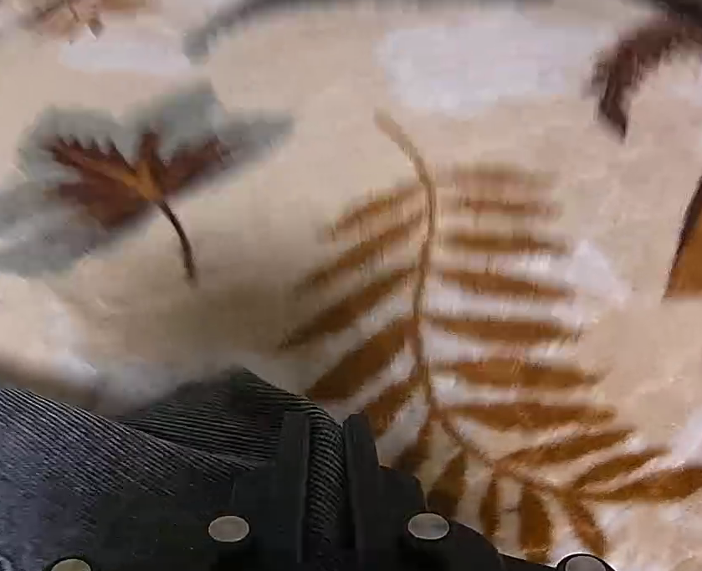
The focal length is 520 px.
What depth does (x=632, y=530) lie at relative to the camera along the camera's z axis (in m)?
0.13

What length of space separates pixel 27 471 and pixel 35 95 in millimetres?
253

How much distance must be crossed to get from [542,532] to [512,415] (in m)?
0.04

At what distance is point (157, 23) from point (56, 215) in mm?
162

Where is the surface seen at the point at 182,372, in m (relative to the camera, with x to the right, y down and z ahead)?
(-0.055, 0.029, 0.162)

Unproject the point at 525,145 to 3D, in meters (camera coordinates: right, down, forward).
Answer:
(0.076, -0.061, 0.210)

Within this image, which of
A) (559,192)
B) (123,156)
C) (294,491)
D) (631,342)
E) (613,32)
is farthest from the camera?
(613,32)

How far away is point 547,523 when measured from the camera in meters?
0.13

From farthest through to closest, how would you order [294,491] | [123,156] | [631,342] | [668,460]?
[123,156] → [631,342] → [668,460] → [294,491]

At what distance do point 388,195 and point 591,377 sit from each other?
0.10 metres

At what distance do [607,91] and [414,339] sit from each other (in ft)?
0.56

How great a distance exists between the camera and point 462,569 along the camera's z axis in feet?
0.21

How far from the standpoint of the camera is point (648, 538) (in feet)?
0.41

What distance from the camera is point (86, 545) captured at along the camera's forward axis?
0.10 m

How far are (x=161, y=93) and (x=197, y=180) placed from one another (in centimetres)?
7.6

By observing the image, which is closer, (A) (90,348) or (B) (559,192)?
(A) (90,348)

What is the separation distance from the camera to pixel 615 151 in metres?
0.20

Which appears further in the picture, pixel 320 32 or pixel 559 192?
pixel 320 32

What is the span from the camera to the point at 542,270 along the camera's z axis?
0.586 feet

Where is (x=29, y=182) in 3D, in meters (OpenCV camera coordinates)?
(-0.162, -0.053, 0.221)

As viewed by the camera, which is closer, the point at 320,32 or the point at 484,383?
the point at 484,383

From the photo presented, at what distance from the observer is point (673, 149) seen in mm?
204

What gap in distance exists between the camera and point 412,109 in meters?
0.22
